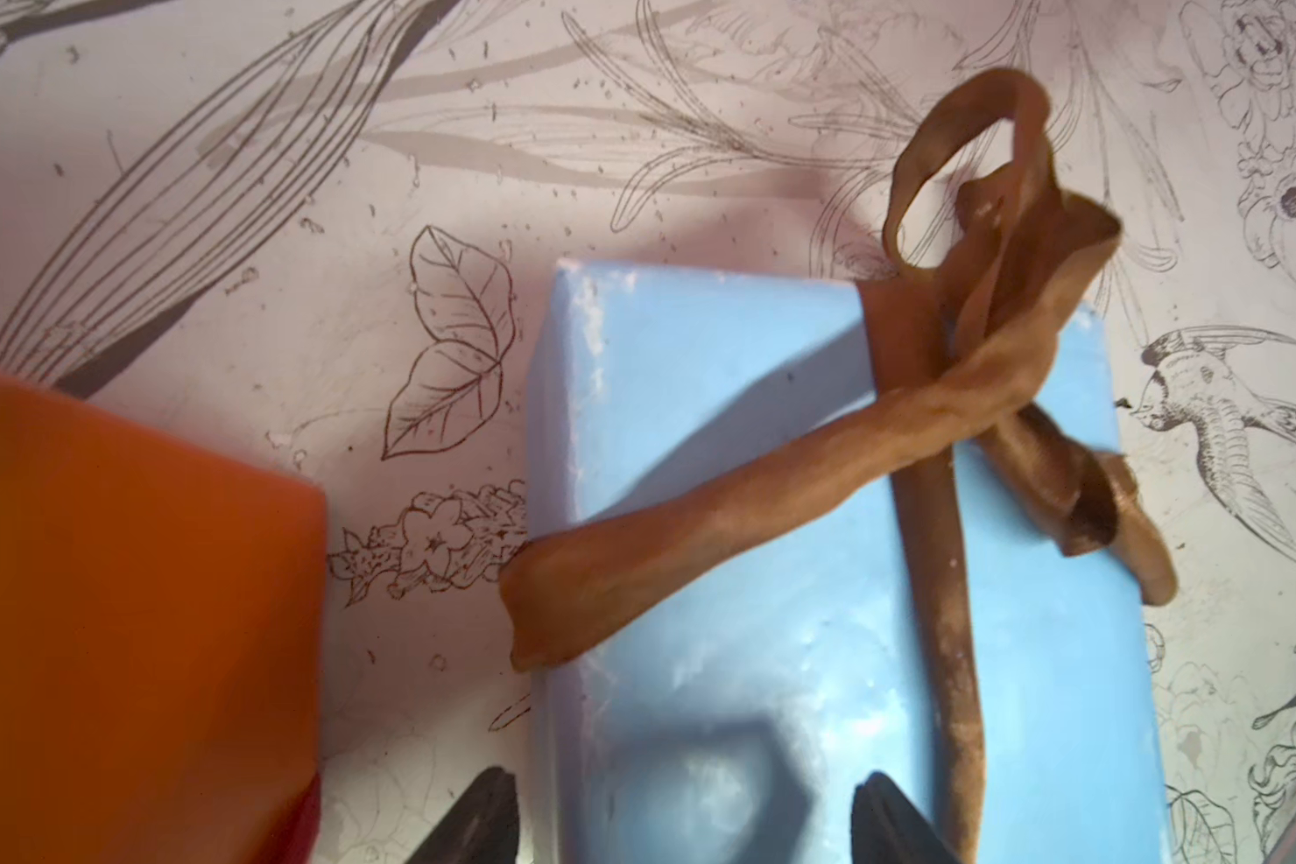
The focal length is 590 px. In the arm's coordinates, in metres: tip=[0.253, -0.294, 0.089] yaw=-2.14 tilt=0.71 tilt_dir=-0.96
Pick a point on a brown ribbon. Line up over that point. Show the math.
Brown ribbon: pixel (586, 578)
Where the gripper would land: (685, 797)
Offset right in the picture: about -0.018 m
Offset up in the picture: about 0.034 m
Picture right, in the arm's axes = (cos(yaw), sin(yaw)) = (cos(-2.14), sin(-2.14)) = (-0.539, -0.842)
Picture up, in the arm's axes = (-sin(yaw), cos(yaw)) = (0.842, -0.539)
Move = offset right * picture right + offset up * picture up = -0.018 * (-0.539, -0.842) + 0.034 * (0.842, -0.539) = (0.038, -0.003) m
Goal = tip + move = (0.253, -0.294) + (0.038, -0.003) = (0.291, -0.297) m
Distance to move = sqrt(0.038^2 + (-0.003)^2) = 0.038 m
Lined up to begin with (within 0.02 m)? 0.038 >= 0.02, so no
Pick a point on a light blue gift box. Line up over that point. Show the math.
Light blue gift box: pixel (720, 724)
Where the gripper would land: (685, 797)
Offset right in the picture: about 0.007 m
Offset up in the picture: about 0.010 m
Picture right, in the arm's axes = (cos(yaw), sin(yaw)) = (cos(-2.14), sin(-2.14)) = (-0.539, -0.842)
Picture up, in the arm's axes = (-sin(yaw), cos(yaw)) = (0.842, -0.539)
Move = offset right * picture right + offset up * picture up = 0.007 * (-0.539, -0.842) + 0.010 * (0.842, -0.539) = (0.005, -0.011) m
Goal = tip + move = (0.253, -0.294) + (0.005, -0.011) = (0.258, -0.305) m
Distance to move = sqrt(0.005^2 + (-0.011)^2) = 0.012 m
Lined up to begin with (within 0.02 m)? 0.012 < 0.02, so yes
